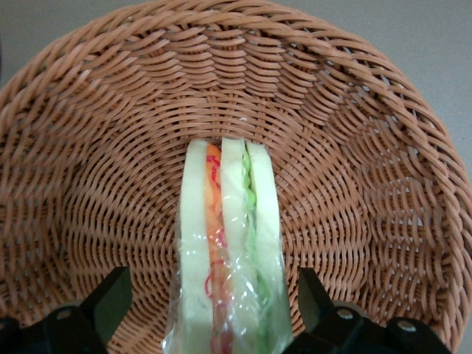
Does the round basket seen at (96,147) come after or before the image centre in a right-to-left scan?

after

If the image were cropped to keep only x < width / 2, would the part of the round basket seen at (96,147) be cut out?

no

